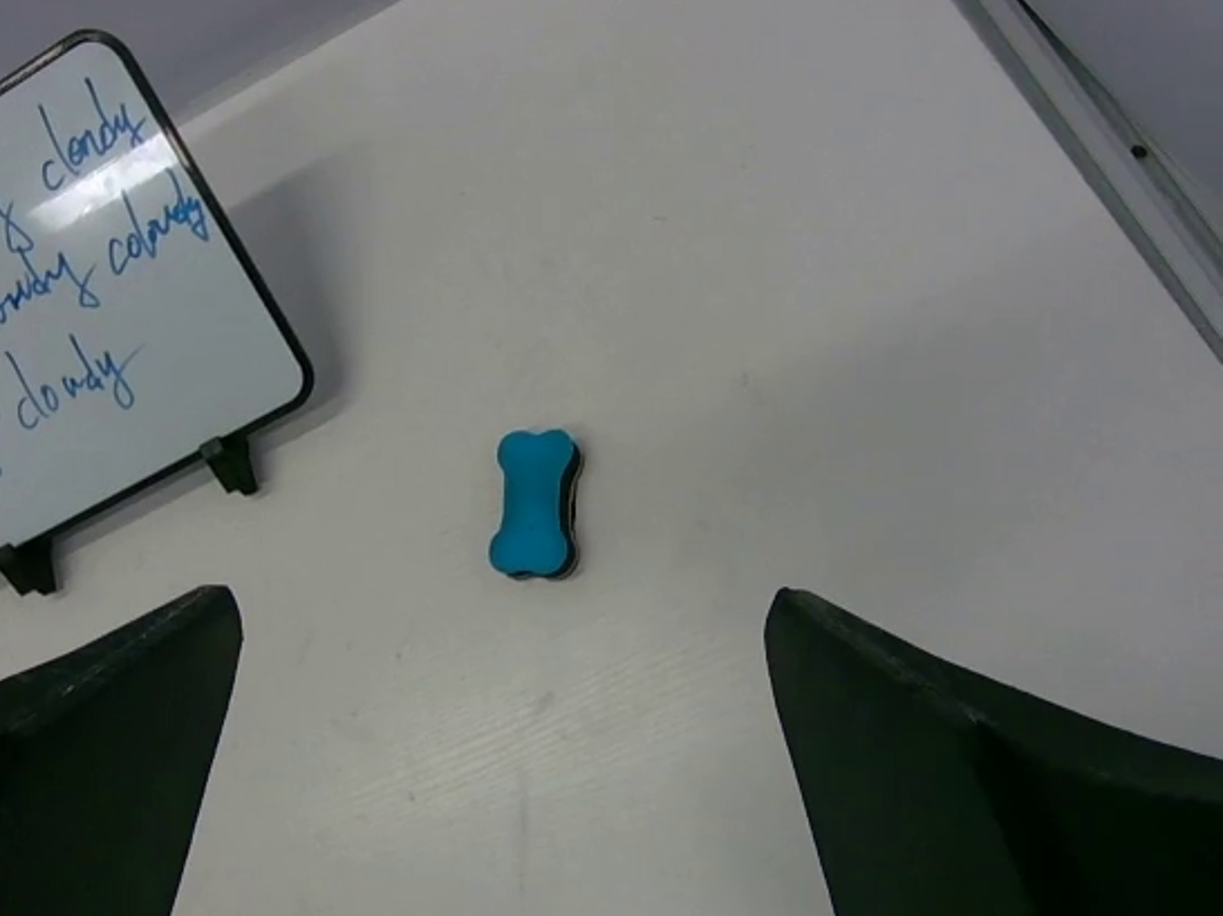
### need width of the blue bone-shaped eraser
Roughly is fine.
roughly 3cm

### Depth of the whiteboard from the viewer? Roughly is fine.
roughly 47cm

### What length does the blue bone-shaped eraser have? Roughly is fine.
roughly 7cm

